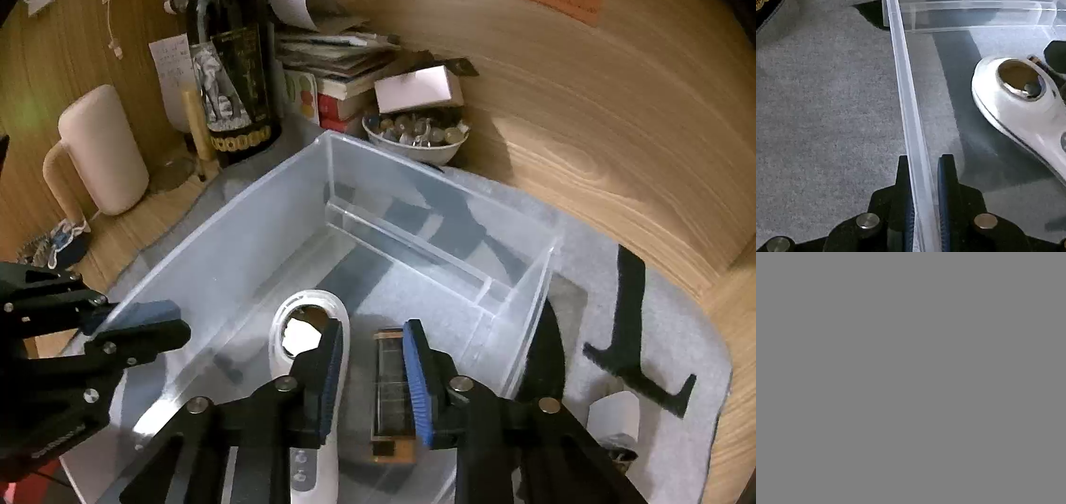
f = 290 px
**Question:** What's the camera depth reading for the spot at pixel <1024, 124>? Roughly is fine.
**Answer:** 0.15 m

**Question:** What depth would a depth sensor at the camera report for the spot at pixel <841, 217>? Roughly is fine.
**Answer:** 0.15 m

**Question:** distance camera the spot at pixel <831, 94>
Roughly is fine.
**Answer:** 0.20 m

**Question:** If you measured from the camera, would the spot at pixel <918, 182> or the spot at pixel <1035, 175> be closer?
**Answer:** the spot at pixel <918, 182>

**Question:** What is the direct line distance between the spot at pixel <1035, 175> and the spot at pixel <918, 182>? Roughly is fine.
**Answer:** 0.11 m

